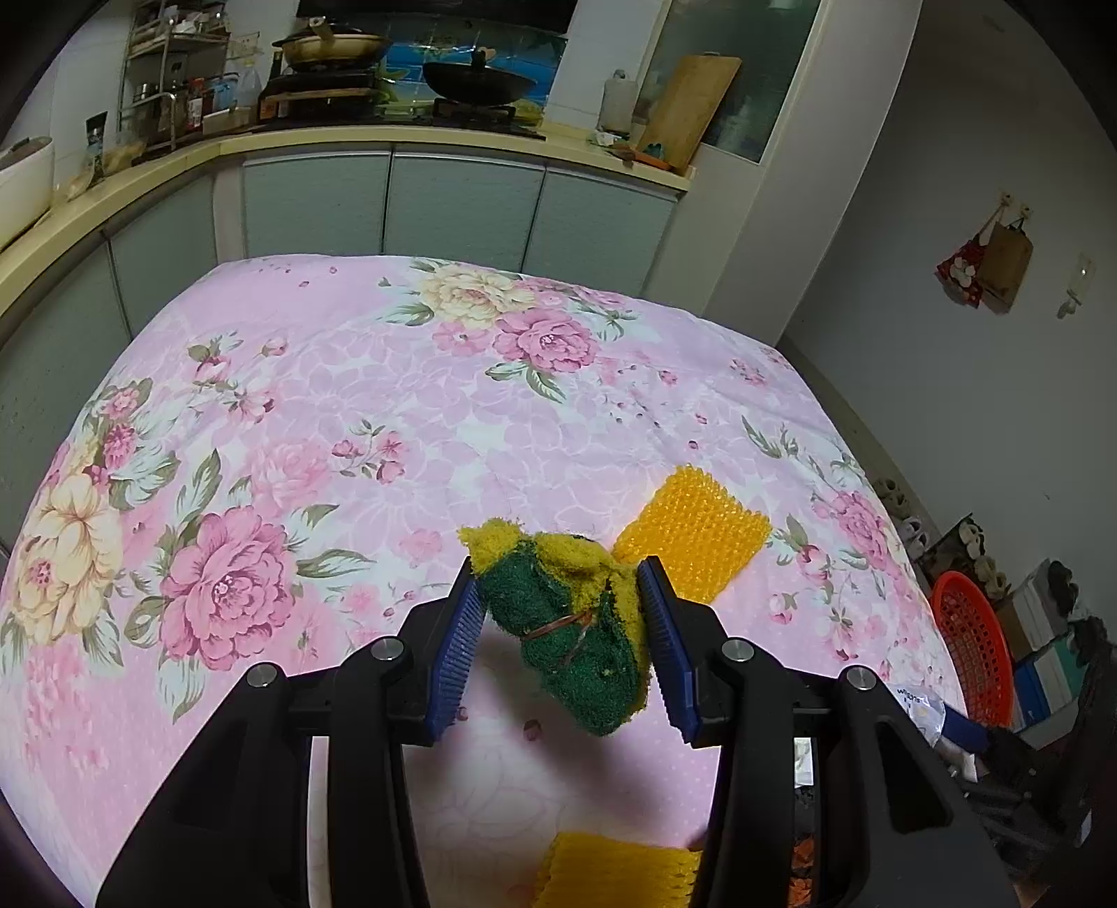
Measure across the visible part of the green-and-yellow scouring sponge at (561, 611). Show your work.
True size: about 3.5 cm
Edges: (520, 642), (624, 565)
Apparent size = sqrt((624 - 520)^2 + (642 - 565)^2) = 129 px
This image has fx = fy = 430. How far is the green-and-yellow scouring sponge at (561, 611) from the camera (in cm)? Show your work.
Depth = focal length * true size / apparent size = 430 * 3.5 / 129 = 11.7 cm
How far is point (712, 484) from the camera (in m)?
0.237
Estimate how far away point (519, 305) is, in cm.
34.6
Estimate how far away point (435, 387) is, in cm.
26.0
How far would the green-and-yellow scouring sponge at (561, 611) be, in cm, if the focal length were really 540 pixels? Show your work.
Depth = focal length * true size / apparent size = 540 * 3.5 / 129 = 14.7 cm
